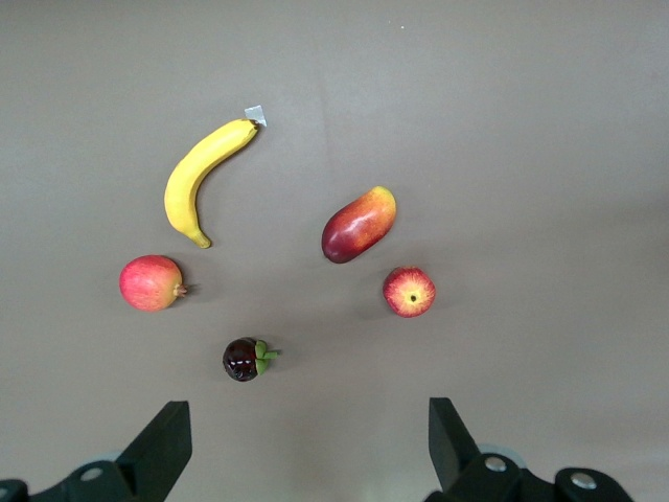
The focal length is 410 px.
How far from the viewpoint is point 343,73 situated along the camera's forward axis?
538 mm

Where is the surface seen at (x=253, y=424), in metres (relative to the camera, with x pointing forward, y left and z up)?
(0.636, 0.133, -0.265)

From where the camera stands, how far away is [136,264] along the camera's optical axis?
53.1 cm

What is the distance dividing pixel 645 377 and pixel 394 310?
0.422 m

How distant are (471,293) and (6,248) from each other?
0.680m

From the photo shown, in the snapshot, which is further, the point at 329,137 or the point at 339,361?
the point at 339,361

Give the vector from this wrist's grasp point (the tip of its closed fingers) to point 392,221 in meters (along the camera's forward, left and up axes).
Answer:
(0.372, -0.083, 0.108)

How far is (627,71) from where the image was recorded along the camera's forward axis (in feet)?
1.765

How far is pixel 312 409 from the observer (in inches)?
24.82

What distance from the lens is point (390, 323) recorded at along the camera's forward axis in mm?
604

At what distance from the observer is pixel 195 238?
0.563 m

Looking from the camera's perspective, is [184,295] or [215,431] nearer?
[184,295]

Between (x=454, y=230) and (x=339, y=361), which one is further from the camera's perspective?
(x=339, y=361)

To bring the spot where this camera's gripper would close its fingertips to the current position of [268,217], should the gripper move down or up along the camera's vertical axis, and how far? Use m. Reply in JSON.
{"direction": "up", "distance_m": 0.117}

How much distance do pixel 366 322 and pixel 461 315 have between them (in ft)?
0.466

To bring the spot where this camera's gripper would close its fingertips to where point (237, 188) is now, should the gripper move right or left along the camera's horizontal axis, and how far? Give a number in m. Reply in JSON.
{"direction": "left", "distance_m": 0.130}

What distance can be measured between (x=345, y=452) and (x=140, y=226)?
467 mm

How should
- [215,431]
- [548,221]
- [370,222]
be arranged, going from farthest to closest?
[215,431] > [548,221] > [370,222]

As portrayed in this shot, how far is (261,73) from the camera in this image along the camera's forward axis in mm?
538

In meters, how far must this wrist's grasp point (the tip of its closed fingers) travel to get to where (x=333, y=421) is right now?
0.511

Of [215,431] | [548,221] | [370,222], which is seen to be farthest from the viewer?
[215,431]

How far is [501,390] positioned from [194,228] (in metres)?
0.518

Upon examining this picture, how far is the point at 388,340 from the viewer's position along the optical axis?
23.99 inches

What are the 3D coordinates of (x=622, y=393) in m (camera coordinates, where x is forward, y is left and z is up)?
(0.627, -0.445, -0.216)

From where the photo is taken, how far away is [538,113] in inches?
21.57

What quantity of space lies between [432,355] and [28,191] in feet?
2.063

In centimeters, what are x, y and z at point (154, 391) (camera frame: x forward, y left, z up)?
(62.5, 28.5, -21.1)
